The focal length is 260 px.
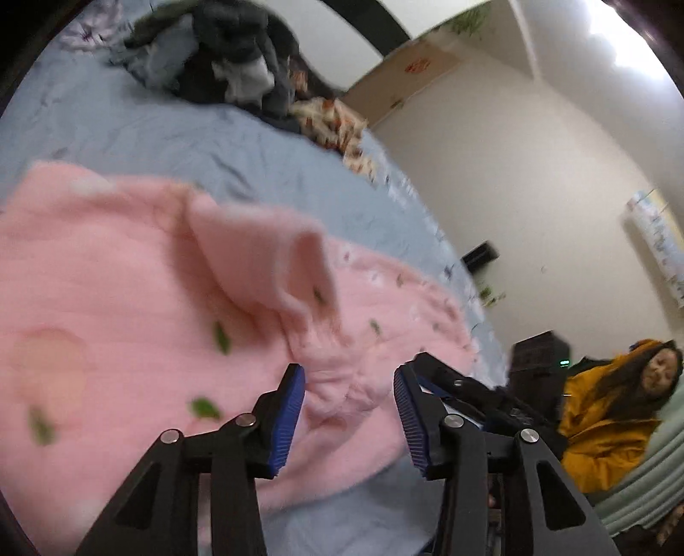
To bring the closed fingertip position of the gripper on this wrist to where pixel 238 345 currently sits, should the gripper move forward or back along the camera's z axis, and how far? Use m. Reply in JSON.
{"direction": "forward", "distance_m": 0.043}

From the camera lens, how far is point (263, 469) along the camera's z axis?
0.205 feet

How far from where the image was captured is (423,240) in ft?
2.043

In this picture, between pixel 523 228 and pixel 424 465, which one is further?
pixel 523 228

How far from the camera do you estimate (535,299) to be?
1.467 m

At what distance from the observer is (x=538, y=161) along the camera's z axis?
136.4 centimetres

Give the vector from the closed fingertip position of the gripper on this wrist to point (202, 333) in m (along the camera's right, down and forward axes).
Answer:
(-0.101, -0.009, 0.033)

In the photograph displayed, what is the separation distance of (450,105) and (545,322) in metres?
2.066

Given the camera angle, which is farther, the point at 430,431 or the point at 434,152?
the point at 434,152

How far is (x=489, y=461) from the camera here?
6.0 cm

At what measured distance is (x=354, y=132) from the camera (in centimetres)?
50.5

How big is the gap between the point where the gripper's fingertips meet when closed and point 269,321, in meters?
0.082

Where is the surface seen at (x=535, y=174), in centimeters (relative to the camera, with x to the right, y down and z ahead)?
(139.8, -90.8, 140.2)

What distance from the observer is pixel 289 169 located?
15.12 inches

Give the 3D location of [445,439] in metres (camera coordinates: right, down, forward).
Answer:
(0.031, 0.045, 0.069)

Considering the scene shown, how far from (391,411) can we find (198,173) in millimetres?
338

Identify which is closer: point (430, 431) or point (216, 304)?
point (430, 431)

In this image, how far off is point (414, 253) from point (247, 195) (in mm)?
361

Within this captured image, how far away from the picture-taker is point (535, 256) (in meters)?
1.455

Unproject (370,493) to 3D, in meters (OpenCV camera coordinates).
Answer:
(0.021, 0.166, 0.176)

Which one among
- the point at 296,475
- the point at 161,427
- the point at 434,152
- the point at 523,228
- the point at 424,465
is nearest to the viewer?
the point at 424,465

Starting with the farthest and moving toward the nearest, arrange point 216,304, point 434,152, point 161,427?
point 434,152, point 216,304, point 161,427

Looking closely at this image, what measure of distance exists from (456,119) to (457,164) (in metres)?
0.498

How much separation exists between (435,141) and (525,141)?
33.35 inches

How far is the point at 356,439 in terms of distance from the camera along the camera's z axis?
0.598 feet

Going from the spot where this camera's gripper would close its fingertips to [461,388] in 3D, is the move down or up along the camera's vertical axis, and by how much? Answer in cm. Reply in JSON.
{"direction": "down", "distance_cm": 3.6}

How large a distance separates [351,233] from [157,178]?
0.951ft
